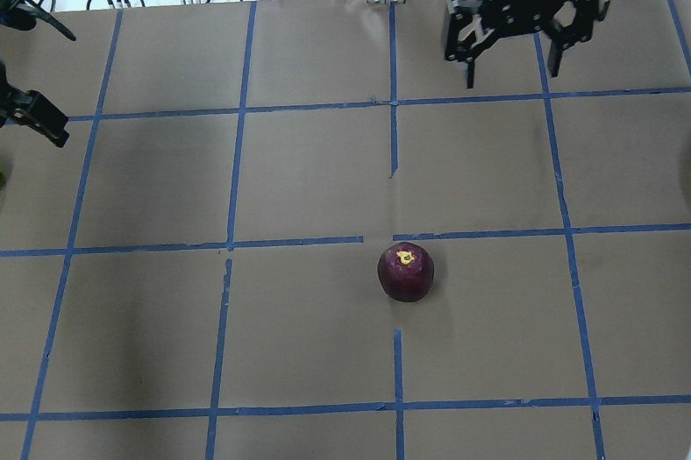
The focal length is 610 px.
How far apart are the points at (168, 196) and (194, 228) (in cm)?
7.6
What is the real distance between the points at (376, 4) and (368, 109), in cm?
20.9
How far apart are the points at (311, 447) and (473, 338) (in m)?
0.251
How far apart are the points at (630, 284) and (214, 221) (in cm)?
59.9
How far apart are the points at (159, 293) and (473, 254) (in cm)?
44.8
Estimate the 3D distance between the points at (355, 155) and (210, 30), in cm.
37.3
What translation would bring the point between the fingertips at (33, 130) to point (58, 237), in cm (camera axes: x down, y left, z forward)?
13.4, 3.8, 13.2
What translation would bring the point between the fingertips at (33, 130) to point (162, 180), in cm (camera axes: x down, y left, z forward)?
4.5, -10.4, 16.8
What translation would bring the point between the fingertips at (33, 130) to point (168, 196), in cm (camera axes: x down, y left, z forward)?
7.2, -11.7, 15.8
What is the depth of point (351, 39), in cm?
103.8
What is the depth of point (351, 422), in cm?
77.7
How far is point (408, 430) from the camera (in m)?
0.772
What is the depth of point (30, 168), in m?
0.976
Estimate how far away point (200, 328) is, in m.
0.844
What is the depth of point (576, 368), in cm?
79.7
